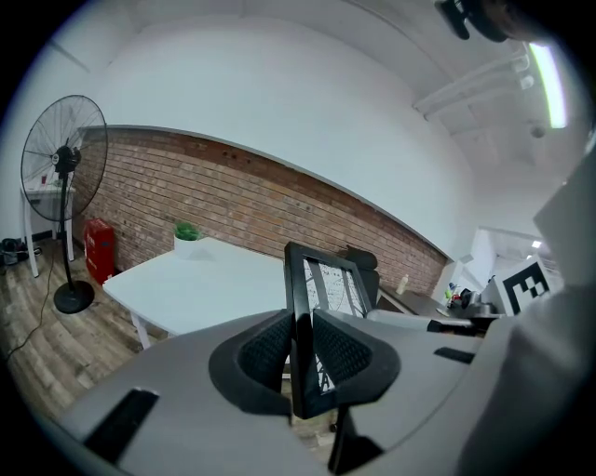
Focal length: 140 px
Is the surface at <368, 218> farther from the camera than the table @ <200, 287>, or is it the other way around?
the surface at <368, 218>
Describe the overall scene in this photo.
This is a fisheye view of an indoor room with a wood-look floor and a wall that is brick below and white above. A white table with a small green plant stands near the wall, with a black pedestal fan and a red case off to the left. In the foreground, black gripper fingers are around a dark-framed rectangular object, and a cluttered surface and a black-and-white square marker are on the right.
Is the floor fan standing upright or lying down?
Standing upright
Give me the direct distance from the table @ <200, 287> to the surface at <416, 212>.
68.1 inches
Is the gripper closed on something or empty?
Closed on a black-framed object
